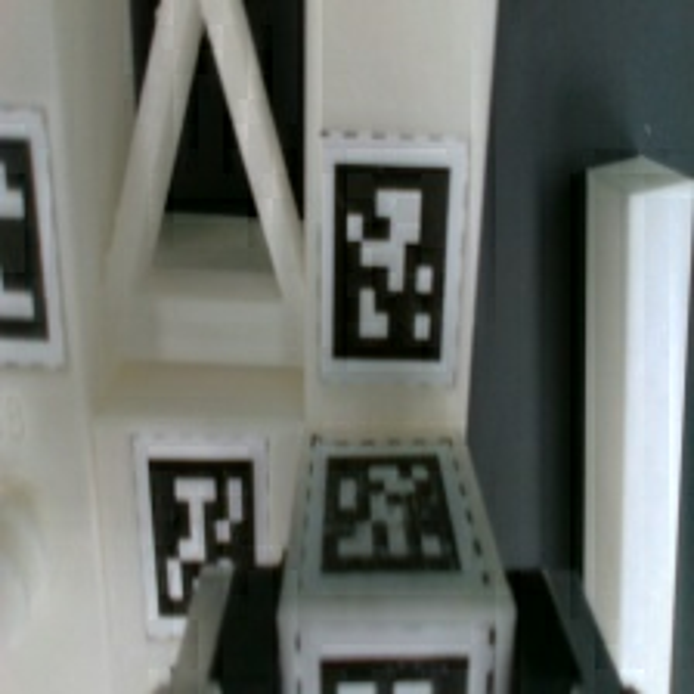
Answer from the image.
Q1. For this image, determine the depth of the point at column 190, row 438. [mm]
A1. 95 mm.

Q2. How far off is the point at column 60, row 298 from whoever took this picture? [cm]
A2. 9.1 cm.

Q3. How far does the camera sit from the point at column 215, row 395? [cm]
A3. 9.7 cm.

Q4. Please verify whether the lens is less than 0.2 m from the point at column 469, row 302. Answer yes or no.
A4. Yes.

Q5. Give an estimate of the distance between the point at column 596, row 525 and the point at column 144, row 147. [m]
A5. 0.183 m.

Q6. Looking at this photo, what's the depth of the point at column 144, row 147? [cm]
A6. 9.5 cm.

